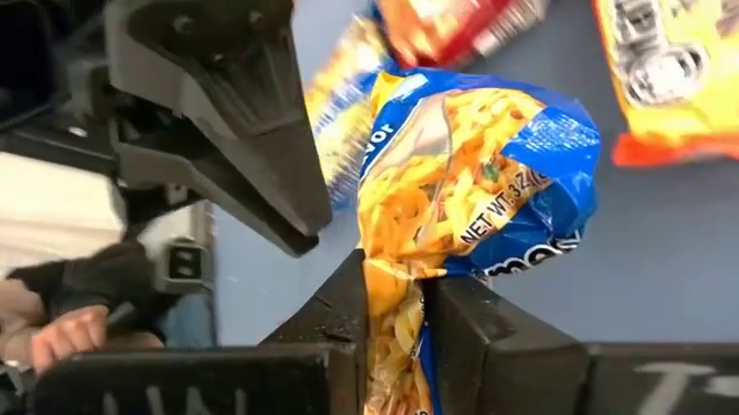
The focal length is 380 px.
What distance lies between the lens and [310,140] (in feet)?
0.405

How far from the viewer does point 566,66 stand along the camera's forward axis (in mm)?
177

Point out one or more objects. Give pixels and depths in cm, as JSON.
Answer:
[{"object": "wrapper", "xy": [485, 161], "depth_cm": 8.7}]

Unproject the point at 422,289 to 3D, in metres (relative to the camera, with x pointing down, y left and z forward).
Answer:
(0.019, -0.013, 0.090)

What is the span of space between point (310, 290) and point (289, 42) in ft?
0.631

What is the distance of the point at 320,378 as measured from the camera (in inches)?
1.42

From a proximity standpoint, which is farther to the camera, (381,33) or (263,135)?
(381,33)

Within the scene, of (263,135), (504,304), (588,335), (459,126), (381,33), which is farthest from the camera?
(381,33)

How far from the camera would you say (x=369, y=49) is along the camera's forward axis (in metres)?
0.235

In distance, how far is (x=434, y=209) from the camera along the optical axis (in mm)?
88

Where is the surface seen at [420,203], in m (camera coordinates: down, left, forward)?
(-0.001, -0.012, 0.089)

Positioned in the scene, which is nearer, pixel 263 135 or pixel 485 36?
pixel 263 135

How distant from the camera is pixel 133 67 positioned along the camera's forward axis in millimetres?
107

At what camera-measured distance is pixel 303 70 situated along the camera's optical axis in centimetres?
35.9

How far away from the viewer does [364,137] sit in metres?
0.230

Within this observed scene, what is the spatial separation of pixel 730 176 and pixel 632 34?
5.9cm

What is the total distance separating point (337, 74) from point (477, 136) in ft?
0.619

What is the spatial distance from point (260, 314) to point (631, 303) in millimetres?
269
